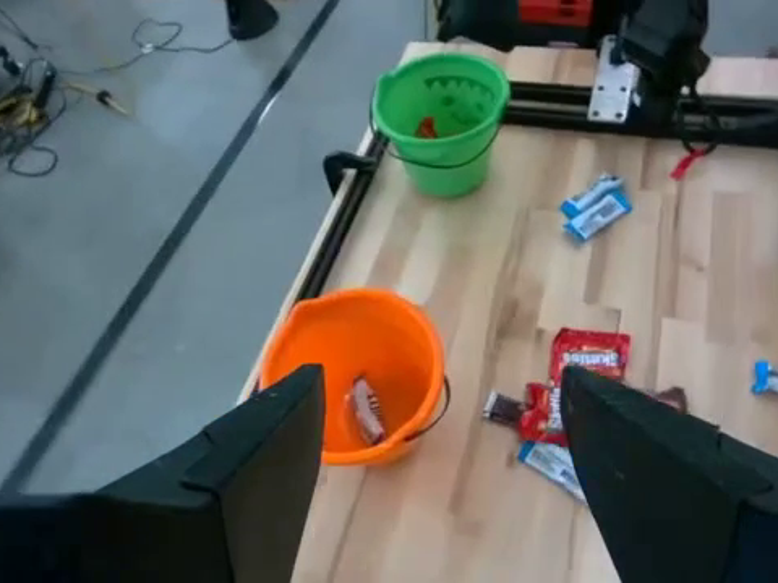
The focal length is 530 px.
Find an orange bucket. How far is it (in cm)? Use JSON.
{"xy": [357, 331], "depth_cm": 54.7}
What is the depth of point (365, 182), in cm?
76.2
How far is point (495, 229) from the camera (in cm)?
68.8
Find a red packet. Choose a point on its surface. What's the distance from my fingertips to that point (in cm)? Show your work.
Where the fingertips would meet: at (445, 388), depth ≈ 11.0 cm
Red packet: at (592, 348), depth ≈ 57.2 cm
Forward = object depth − fingertip depth = 57.2 − 11.0 = 46.2 cm
Right of the fingertips ≈ 20.3 cm
Down from the fingertips ≈ 3.8 cm
Distance = √(forward² + right² + down²) = √(46.2² + 20.3² + 3.8²) = 50.6 cm
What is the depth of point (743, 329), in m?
0.563
